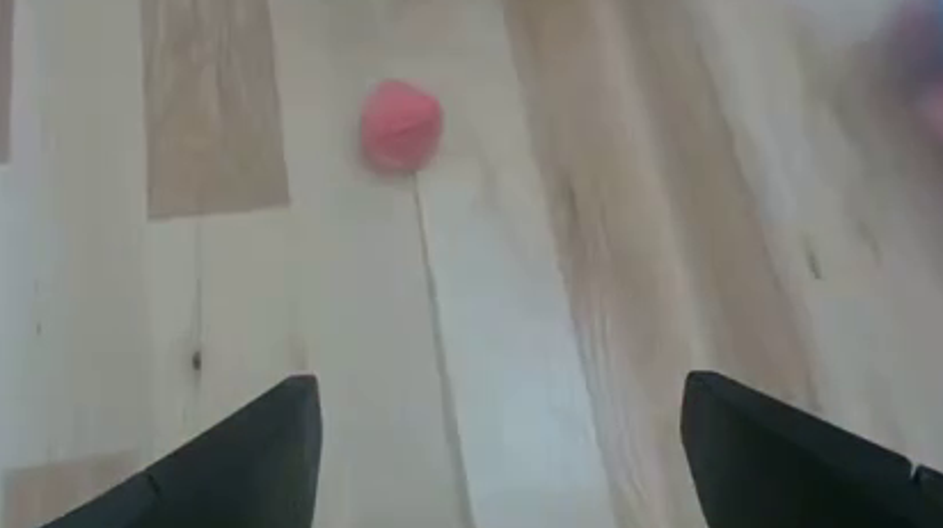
### Which direction, left or right, aligns the end effector with the small pink ball at pixel x=401, y=117?
left

### Up or down, in the image from the gripper's camera, to point the fingers at the small pink ball at pixel x=401, y=117?
up

### Robot, how far forward along the approach axis is the small pink ball at pixel x=401, y=117 from your fingertips, in inches?
6.0

